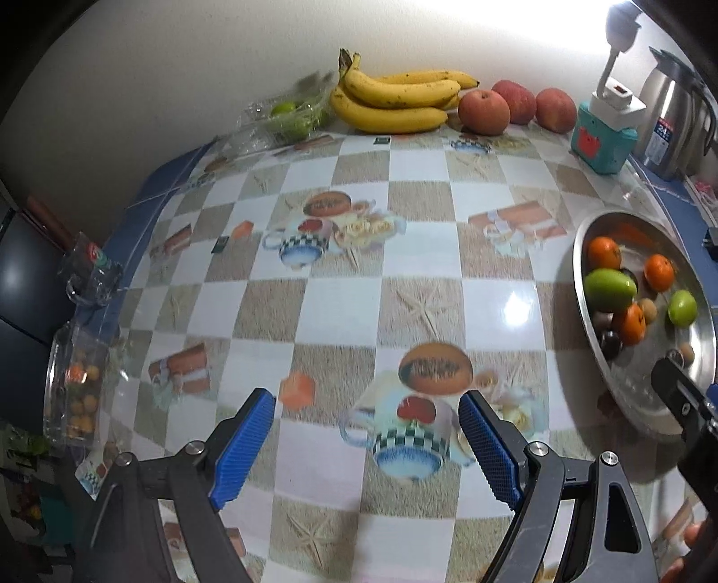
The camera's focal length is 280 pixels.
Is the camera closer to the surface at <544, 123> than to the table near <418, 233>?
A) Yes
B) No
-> B
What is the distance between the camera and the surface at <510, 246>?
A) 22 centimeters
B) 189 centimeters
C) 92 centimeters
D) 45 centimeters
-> A
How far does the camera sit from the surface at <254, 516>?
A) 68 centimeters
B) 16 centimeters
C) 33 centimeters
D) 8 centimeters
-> B
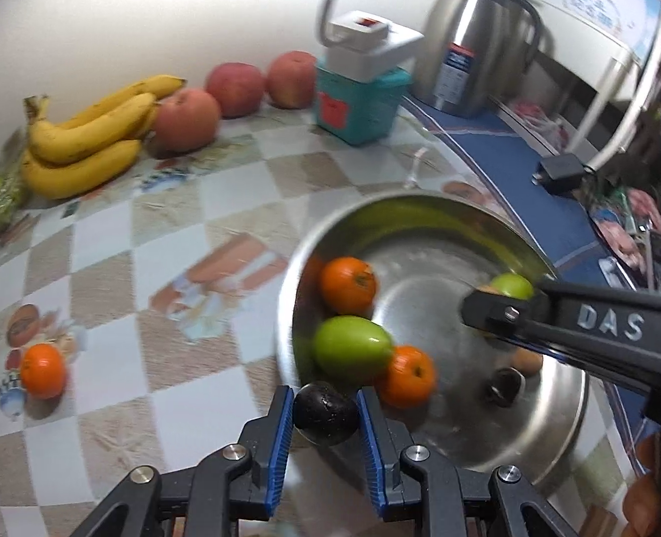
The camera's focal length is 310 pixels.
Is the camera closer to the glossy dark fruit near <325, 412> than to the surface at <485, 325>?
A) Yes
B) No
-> A
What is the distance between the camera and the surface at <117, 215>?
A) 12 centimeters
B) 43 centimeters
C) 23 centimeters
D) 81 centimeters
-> C
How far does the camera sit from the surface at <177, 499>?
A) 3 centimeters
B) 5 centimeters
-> B
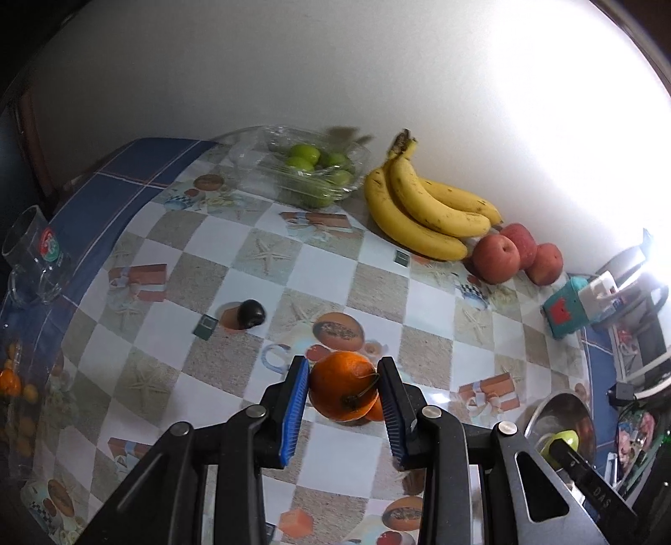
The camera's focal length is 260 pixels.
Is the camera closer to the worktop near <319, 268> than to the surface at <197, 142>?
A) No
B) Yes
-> B
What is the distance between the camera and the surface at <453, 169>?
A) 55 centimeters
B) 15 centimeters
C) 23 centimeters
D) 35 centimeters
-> D
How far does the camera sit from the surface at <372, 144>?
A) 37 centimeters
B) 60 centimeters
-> A
